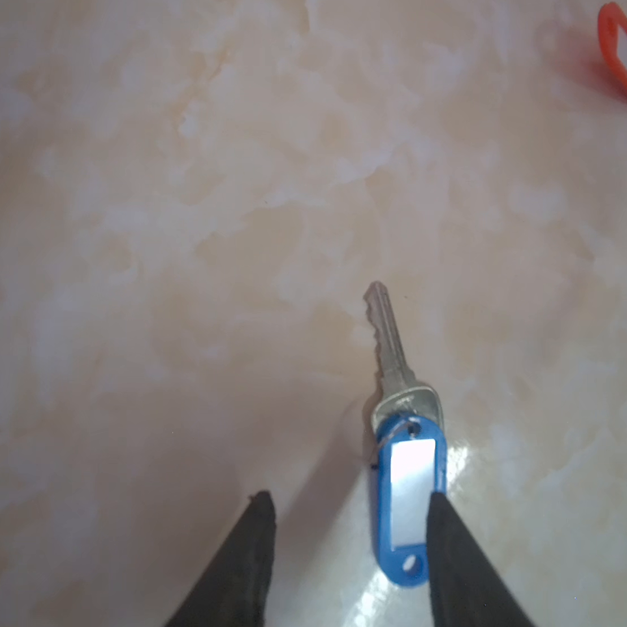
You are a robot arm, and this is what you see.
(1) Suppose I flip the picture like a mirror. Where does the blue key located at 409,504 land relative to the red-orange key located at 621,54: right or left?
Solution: right
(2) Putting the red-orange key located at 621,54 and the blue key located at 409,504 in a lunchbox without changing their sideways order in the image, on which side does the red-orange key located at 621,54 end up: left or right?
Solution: right
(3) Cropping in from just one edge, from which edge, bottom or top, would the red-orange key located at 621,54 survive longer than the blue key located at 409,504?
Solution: bottom
